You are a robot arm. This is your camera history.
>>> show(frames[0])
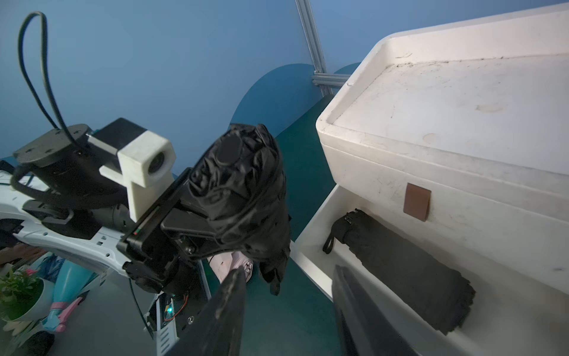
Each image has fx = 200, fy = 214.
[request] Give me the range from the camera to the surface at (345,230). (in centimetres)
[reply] About 29.2 centimeters
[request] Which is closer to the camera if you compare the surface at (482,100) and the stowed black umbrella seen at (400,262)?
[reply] The surface at (482,100)
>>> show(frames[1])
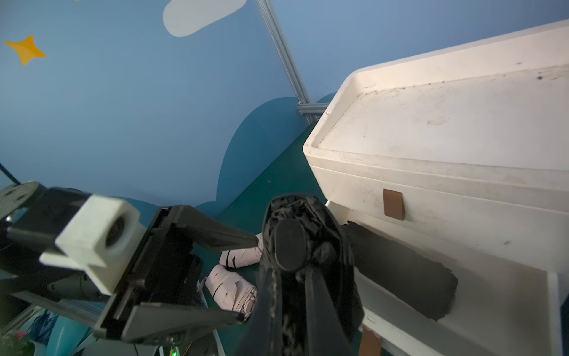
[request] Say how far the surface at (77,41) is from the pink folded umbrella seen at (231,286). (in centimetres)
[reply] About 67.4 centimeters
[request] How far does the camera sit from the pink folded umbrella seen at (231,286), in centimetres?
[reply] About 44.9 centimeters
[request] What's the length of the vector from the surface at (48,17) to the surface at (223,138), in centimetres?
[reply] About 48.7 centimeters
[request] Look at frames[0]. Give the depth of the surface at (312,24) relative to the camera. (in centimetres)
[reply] About 73.6 centimeters
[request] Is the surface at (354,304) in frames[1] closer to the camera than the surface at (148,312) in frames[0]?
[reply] Yes
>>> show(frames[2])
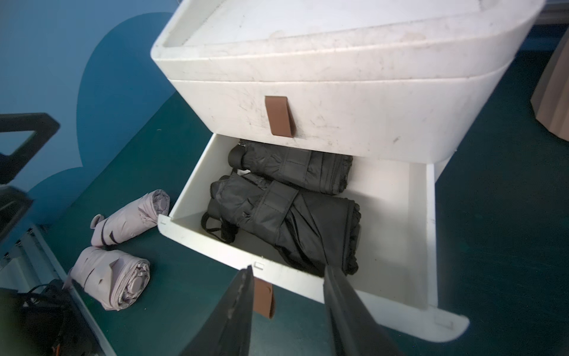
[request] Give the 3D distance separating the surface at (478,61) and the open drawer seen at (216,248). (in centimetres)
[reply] About 21.4 centimeters
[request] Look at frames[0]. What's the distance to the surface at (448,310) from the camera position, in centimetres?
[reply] About 19.6 centimeters
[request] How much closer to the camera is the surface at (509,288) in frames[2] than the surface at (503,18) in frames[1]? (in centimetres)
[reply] 13.9 centimeters
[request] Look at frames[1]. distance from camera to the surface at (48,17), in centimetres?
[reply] About 46.1 centimeters
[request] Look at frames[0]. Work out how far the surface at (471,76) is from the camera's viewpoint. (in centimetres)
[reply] About 22.4 centimeters
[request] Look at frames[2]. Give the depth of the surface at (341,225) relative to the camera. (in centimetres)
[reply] About 18.8 centimeters
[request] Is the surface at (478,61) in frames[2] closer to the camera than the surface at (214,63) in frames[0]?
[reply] Yes
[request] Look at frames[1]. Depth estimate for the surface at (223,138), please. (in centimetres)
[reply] About 76.3 centimeters
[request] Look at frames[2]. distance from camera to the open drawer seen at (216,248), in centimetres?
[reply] About 18.3 centimeters
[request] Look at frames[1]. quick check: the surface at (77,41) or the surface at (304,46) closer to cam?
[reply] The surface at (77,41)
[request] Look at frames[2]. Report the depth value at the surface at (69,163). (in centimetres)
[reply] About 54.1 centimeters
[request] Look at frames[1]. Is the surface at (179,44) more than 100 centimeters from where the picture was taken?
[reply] No
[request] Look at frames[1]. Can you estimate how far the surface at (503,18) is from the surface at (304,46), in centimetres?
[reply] About 51.7 centimeters
